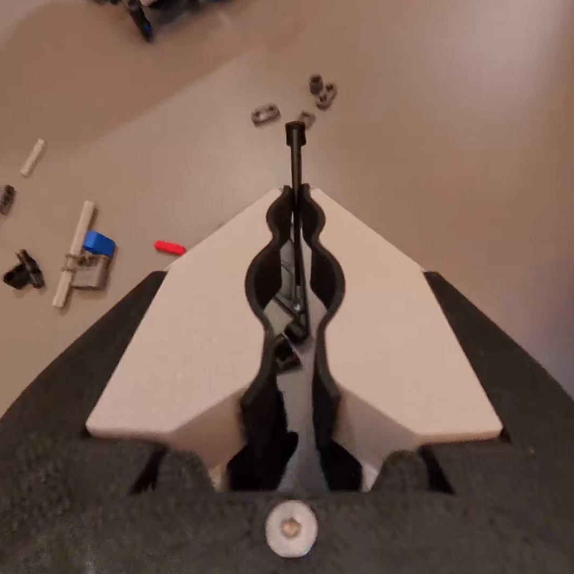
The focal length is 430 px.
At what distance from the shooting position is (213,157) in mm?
220

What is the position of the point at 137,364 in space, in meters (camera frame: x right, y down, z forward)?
(-0.025, 0.012, 0.076)

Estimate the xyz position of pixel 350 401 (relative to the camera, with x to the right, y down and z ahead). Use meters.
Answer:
(0.010, 0.017, 0.071)

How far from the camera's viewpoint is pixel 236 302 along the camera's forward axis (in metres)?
0.088

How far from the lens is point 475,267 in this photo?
17.6 cm

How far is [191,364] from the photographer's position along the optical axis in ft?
0.250

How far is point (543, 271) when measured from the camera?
0.558 ft

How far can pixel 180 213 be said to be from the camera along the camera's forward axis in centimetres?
21.3

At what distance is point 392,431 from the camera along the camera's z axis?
0.068 m

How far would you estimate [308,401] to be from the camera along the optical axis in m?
0.173

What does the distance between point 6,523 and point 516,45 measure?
0.866 ft

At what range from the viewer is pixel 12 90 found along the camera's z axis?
268 mm

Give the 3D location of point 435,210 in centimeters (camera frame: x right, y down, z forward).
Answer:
(6.7, -3.6, 18.7)
